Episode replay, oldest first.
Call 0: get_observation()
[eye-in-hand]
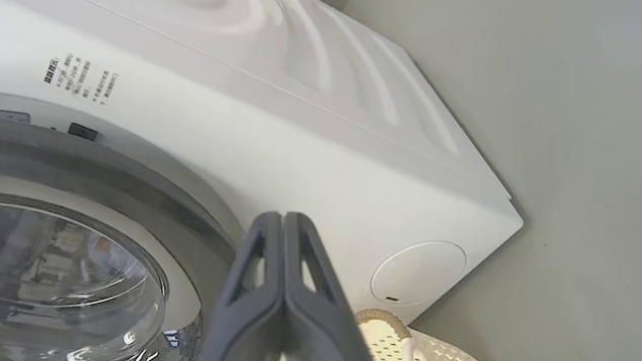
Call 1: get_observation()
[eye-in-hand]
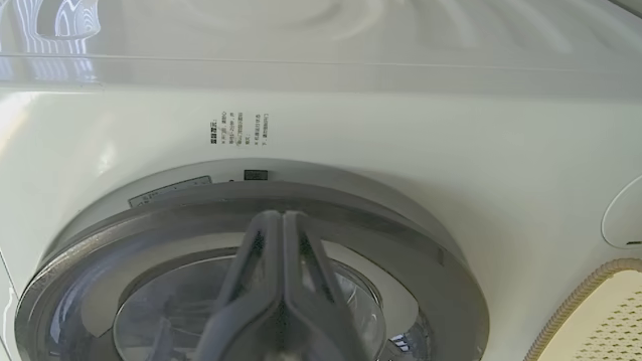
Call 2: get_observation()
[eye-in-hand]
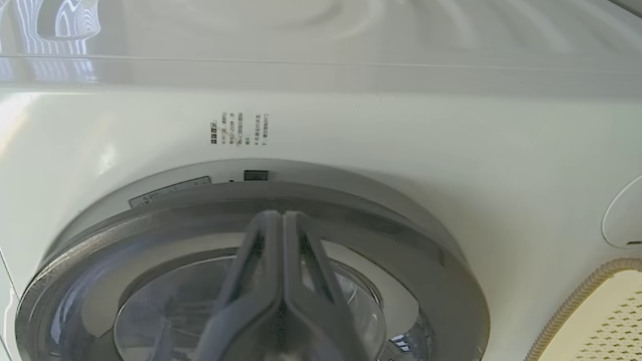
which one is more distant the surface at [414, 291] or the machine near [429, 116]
surface at [414, 291]
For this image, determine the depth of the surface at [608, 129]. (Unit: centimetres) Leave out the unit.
39.7
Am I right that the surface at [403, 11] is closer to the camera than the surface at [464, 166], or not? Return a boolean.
False
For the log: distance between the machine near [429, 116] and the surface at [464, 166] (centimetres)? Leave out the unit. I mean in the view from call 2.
5.9
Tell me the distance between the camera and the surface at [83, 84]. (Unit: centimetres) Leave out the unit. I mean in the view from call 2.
32.8
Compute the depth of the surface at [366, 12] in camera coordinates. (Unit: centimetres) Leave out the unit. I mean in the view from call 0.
93.9
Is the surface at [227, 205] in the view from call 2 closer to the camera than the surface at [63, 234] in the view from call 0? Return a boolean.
True
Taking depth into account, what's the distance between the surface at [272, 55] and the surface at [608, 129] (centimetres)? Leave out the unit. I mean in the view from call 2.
26.4
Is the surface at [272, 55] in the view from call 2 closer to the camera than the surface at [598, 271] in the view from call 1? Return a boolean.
True
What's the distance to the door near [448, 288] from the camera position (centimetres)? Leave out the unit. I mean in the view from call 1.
42.4
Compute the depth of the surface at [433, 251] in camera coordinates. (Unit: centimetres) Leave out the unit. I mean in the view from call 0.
50.4
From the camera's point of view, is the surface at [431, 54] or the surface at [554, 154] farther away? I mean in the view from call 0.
surface at [431, 54]
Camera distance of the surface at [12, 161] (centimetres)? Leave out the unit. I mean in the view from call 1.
35.3
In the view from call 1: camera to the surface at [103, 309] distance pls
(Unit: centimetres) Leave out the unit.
43.8
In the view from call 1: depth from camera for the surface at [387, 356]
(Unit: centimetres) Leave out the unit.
52.6
